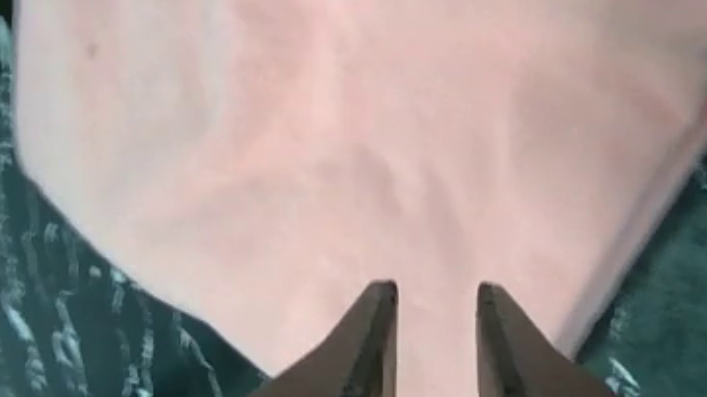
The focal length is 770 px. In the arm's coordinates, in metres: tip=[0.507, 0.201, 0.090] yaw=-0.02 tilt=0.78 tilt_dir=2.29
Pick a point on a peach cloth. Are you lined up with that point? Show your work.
Peach cloth: at (368, 18)
Where the gripper would land if it went straight down: (537, 228)
Gap right in the picture ≈ -0.044 m
Gap up in the picture ≈ 0.047 m
Picture right, in the arm's axes = (cos(yaw), sin(yaw)) = (cos(-0.02), sin(-0.02)) = (1.000, -0.020)
Picture up, in the arm's axes = (-sin(yaw), cos(yaw)) = (0.020, 1.000)
Move = gap right * picture right + gap up * picture up = -0.044 * (1.000, -0.020) + 0.047 * (0.020, 1.000) = (-0.043, 0.048) m
Goal = tip + move = (0.507, 0.201) + (-0.043, 0.048) = (0.464, 0.249) m
Distance to move = sqrt((-0.043)^2 + 0.048^2) = 0.064 m
Lined up (within 0.02 m)? 0.064 >= 0.02, so no
